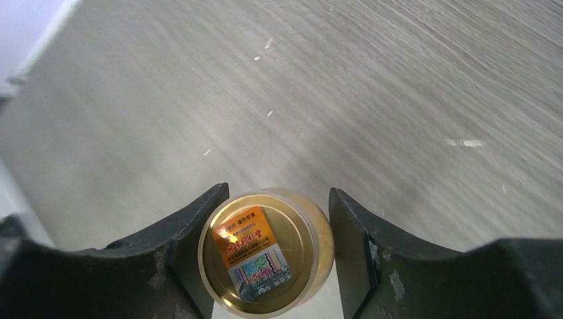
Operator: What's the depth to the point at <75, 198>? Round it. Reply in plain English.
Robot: Looking through the camera, the point at <75, 198> is about 32 cm away.
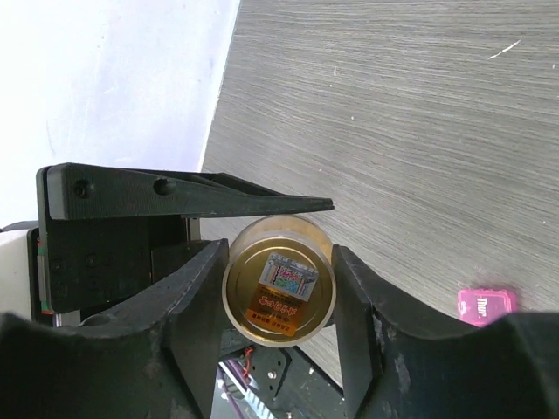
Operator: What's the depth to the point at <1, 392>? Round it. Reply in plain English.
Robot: Looking through the camera, the point at <1, 392> is about 4 cm away.
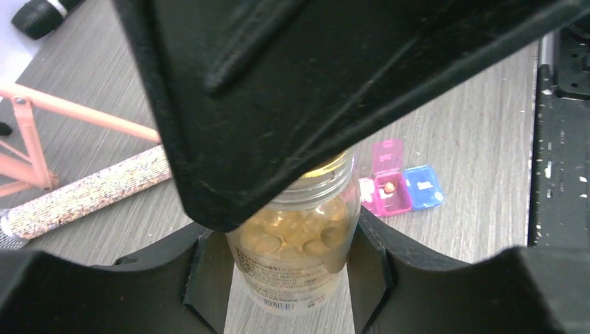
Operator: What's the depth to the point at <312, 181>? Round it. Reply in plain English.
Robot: Looking through the camera, the point at <312, 181> is about 8 cm away.
